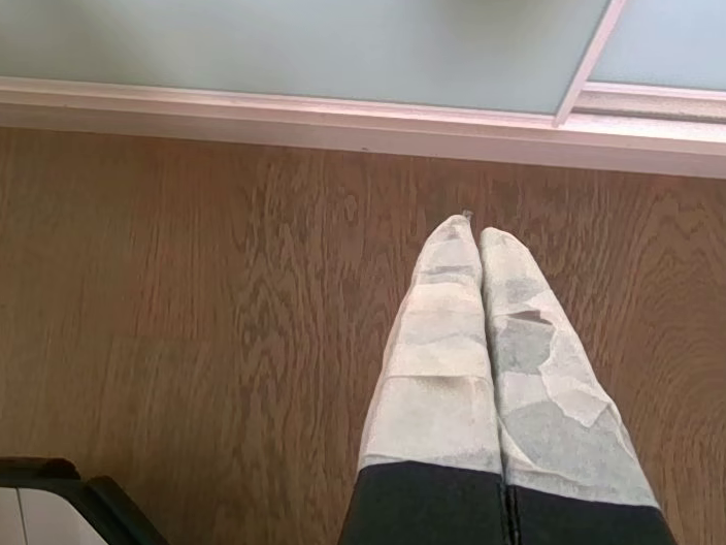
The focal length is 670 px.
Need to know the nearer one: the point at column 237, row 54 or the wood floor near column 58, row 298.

The point at column 237, row 54

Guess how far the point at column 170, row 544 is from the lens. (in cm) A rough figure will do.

65 centimetres

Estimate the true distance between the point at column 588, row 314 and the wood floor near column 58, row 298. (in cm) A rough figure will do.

58 centimetres

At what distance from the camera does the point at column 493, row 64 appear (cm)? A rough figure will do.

59 centimetres

